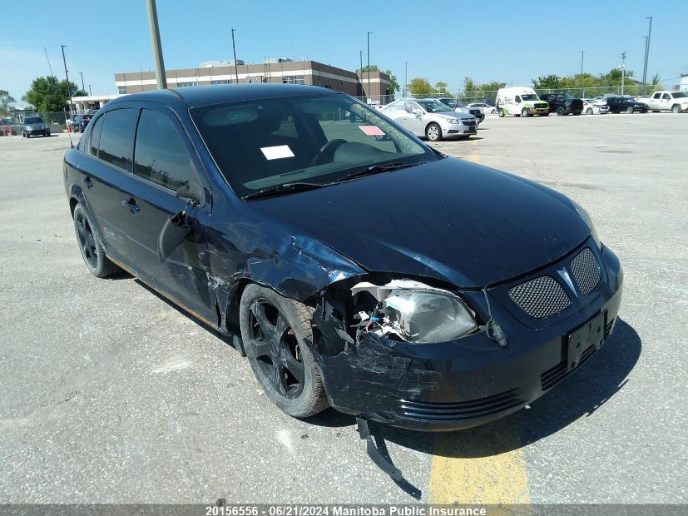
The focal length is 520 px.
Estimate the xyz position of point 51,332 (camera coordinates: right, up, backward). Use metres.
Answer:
(-2.21, -0.56, -3.97)

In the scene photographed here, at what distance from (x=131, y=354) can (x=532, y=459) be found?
2.58 meters

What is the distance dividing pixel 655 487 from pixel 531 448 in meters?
0.49

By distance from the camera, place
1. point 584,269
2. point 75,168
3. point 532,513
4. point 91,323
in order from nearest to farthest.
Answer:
point 532,513 < point 584,269 < point 91,323 < point 75,168

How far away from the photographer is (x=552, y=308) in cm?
223

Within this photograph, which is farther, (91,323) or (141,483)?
(91,323)

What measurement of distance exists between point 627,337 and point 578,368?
1.17m

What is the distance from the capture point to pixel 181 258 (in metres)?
3.20

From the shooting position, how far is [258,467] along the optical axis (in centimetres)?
238

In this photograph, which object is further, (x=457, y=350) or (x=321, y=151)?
(x=321, y=151)

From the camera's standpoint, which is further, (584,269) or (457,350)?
(584,269)

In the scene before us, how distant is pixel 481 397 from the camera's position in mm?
2085

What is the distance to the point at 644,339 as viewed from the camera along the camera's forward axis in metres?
3.28

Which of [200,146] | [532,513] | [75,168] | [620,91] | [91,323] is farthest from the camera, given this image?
[620,91]

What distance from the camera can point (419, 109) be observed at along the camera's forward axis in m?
19.9

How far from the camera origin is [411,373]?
2.07 metres

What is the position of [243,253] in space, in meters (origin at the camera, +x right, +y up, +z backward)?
(-0.50, 0.02, -2.62)

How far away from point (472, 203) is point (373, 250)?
30.1 inches

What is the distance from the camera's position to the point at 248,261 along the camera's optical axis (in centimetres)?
259

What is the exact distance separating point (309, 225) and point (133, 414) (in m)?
1.47

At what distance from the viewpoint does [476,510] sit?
207 centimetres

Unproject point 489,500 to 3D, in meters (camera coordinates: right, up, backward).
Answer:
(0.59, -0.98, -2.11)

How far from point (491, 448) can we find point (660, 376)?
1.17 meters
